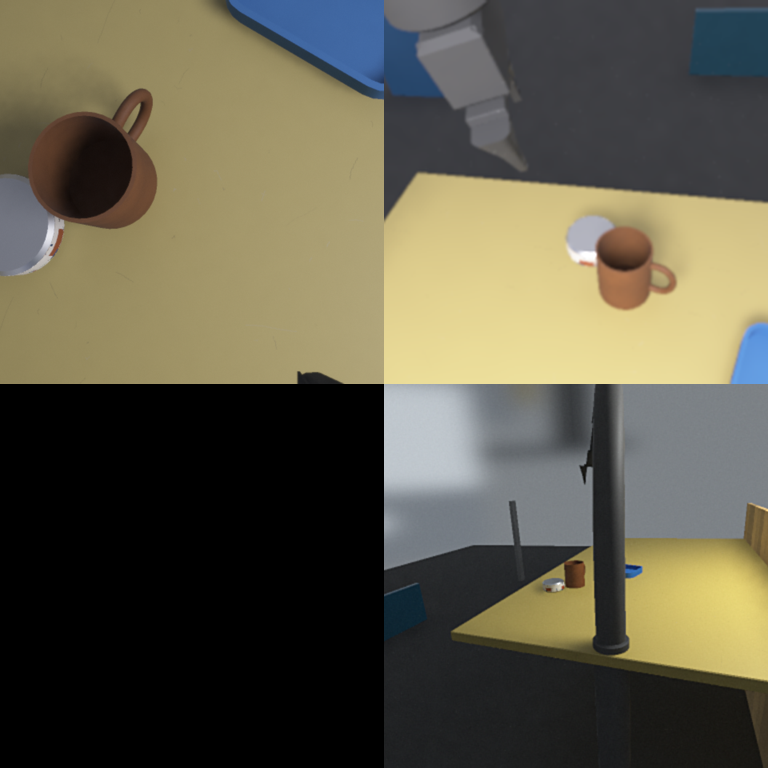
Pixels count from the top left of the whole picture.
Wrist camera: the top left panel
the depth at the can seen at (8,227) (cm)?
around 48.5 cm

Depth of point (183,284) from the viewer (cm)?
around 50.2 cm

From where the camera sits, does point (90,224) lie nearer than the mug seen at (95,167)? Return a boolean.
true

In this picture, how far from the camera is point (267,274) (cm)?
around 49.6 cm

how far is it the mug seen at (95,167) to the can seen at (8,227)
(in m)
around 0.090 m

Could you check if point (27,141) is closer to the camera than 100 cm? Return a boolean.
true

